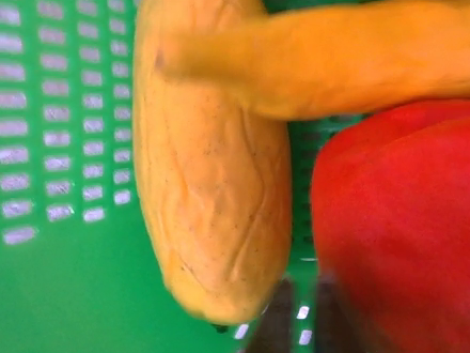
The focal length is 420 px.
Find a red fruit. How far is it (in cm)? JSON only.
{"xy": [451, 232], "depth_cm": 9.6}
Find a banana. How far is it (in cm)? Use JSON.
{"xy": [397, 61], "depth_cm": 11.1}
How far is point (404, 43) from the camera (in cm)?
11.1
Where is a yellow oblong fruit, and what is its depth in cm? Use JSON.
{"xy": [210, 147], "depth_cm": 11.7}
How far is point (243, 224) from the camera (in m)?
0.120
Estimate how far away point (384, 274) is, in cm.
9.3
